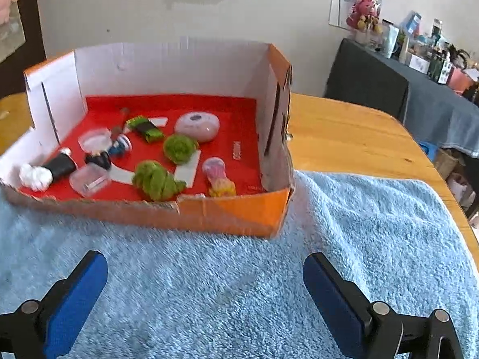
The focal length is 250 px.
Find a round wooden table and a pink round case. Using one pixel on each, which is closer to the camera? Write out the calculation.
Round wooden table: at (348, 129), depth ≈ 33.4 cm
Pink round case: at (196, 125), depth ≈ 26.9 cm
Comparison: 26.9 < 33.4
Closer: pink round case
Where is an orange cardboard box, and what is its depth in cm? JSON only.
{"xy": [230, 212], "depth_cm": 17.3}
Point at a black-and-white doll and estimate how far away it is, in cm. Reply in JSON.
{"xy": [48, 171], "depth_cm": 21.3}
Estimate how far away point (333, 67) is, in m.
1.129
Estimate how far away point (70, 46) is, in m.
1.264
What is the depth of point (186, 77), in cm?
33.4
